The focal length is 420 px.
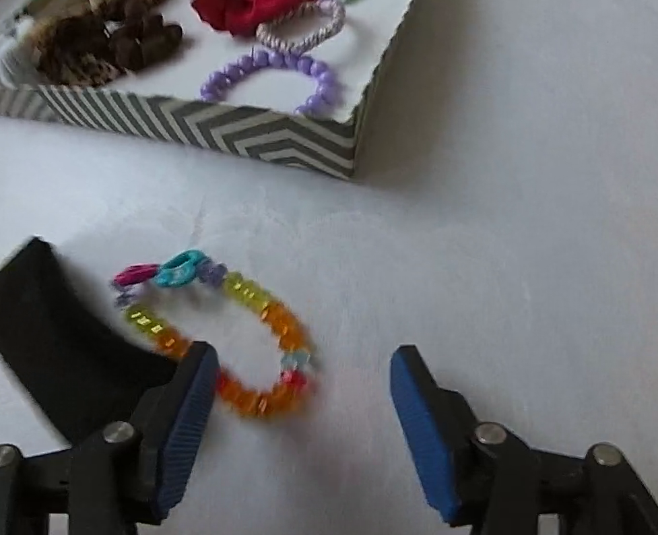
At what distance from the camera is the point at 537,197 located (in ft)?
0.544

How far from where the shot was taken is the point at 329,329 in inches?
5.89

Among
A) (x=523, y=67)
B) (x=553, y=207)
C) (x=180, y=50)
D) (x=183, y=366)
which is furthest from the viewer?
(x=180, y=50)

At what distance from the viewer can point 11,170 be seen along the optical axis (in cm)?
19.7

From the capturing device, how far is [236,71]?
200 mm

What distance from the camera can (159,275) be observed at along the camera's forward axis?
152 millimetres

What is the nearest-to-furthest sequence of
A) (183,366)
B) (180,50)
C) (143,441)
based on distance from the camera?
(143,441)
(183,366)
(180,50)

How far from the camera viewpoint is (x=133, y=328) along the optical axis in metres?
0.153

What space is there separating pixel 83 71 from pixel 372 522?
291 millimetres

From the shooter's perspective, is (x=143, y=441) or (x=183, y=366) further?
(x=183, y=366)

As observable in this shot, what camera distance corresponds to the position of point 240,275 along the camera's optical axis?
0.159 m

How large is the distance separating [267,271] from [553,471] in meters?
0.122

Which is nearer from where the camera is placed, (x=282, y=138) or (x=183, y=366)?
(x=183, y=366)

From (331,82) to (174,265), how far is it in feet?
0.379

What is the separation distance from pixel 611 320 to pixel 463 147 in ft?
0.335

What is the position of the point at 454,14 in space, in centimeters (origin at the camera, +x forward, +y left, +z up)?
(22.1, -8.4, 16.1)

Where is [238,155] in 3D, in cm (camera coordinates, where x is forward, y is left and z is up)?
(18.3, 4.2, 5.1)

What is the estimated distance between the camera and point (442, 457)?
3.04 inches

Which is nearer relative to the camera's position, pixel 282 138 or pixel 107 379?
pixel 107 379

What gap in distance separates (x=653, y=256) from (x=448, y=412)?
0.145 metres

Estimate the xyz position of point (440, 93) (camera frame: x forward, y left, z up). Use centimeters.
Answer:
(19.2, -5.8, 8.8)

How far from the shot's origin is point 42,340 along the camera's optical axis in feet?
0.410

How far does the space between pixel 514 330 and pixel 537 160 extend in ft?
0.277
